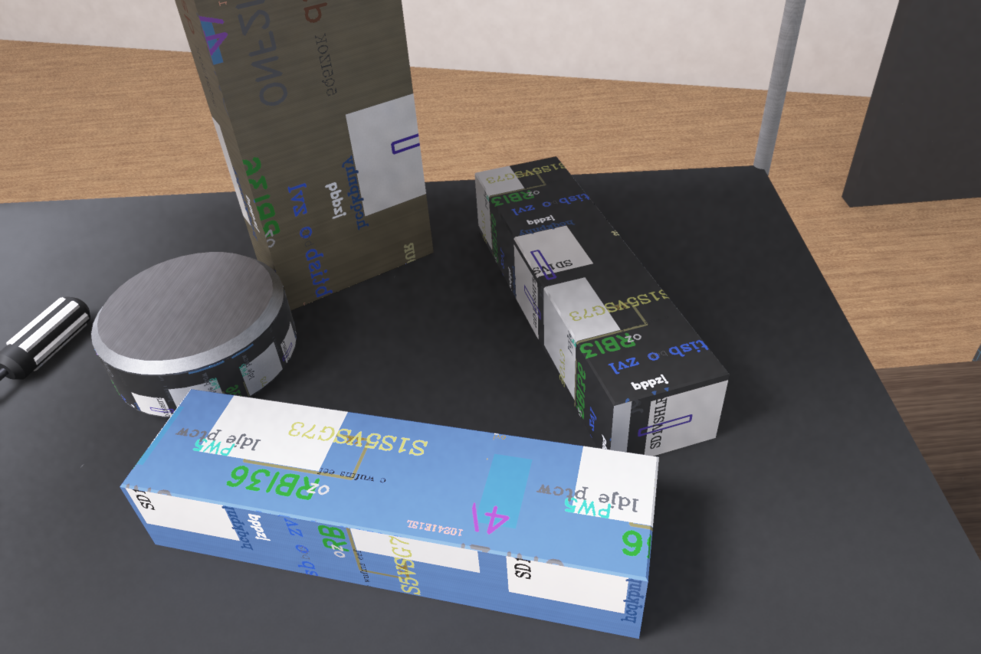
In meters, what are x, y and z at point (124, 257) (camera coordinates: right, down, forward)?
(-0.210, -0.040, 0.434)

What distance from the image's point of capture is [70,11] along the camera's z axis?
161.32 inches

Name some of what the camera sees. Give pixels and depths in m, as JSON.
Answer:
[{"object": "can", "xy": [195, 331], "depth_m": 0.327}]

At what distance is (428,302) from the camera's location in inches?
15.30

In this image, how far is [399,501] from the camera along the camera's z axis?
0.825ft

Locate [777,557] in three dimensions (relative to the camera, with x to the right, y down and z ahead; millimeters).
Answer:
(102, 82, 270)

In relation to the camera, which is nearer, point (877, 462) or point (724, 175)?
point (877, 462)

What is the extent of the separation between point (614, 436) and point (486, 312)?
0.11 metres

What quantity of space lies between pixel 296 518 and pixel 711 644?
142mm

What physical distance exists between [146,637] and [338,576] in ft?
0.22

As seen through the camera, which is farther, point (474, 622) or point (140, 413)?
point (140, 413)

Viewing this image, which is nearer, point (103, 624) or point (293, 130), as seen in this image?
point (103, 624)

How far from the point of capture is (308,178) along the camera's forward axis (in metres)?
0.35

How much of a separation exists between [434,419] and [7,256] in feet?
0.96

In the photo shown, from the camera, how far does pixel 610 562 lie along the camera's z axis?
23.0 cm

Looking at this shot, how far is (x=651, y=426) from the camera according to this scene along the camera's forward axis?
29.2 centimetres

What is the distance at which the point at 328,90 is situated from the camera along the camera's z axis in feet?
1.10

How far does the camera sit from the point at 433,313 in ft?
1.25
